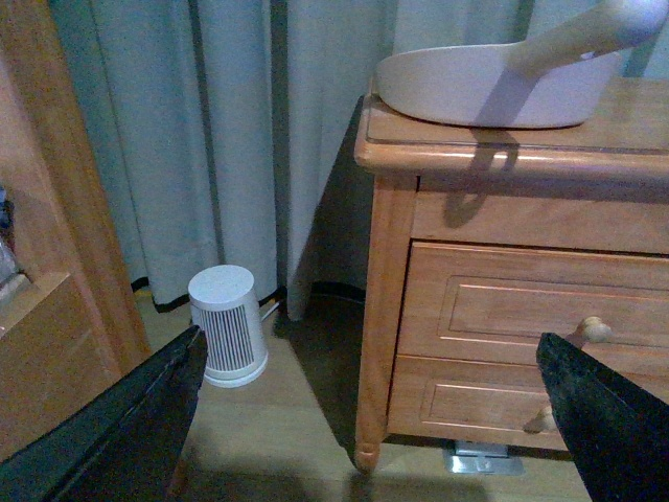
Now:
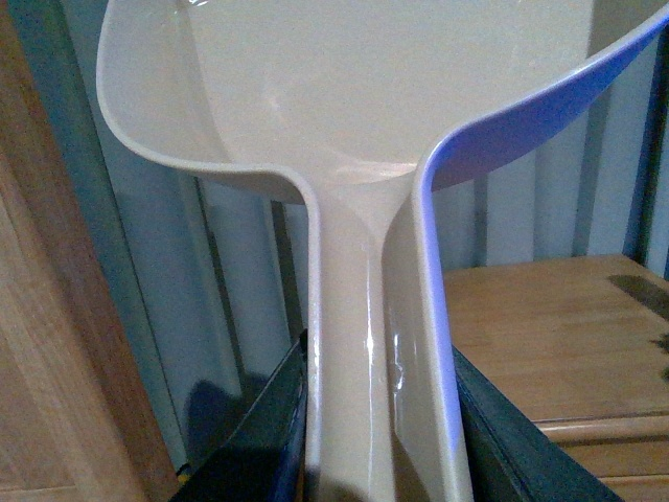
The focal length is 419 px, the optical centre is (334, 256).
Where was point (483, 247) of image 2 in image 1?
hidden
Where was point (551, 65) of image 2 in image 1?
out of view
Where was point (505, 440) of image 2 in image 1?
on the gripper
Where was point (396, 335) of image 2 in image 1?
moved
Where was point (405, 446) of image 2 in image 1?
moved
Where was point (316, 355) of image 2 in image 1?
moved
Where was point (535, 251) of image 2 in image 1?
hidden
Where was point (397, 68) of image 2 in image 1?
out of view
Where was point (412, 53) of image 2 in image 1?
out of view
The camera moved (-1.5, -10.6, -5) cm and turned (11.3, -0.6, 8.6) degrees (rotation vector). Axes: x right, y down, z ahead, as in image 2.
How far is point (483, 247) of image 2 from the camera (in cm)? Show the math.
Same point in image 1: hidden, so can't triangulate
Depth ≈ 79.5 cm
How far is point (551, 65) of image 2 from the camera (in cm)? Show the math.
Same point in image 1: out of view, so can't triangulate
Depth ≈ 15.6 cm
